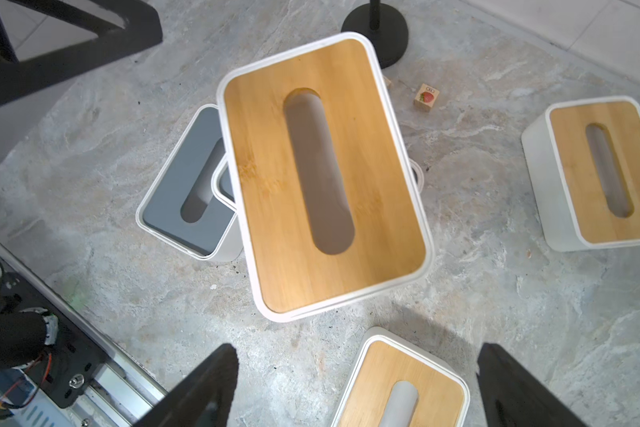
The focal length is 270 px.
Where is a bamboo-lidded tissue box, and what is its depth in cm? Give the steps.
Location: (605, 200)
Edges: (581, 99), (617, 247)
Size in the image = √((617 - 581)² + (247 - 99)²) = 152 px
Physical size ≈ 18.5 cm
Distance = focal length × physical size / size in the image = 270 × 18.5 / 152 = 32.9 cm
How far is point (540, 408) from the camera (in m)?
0.06
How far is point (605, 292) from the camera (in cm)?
36.4
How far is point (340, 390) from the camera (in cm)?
34.8
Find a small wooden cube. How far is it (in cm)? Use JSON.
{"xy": [427, 95], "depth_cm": 42.7}
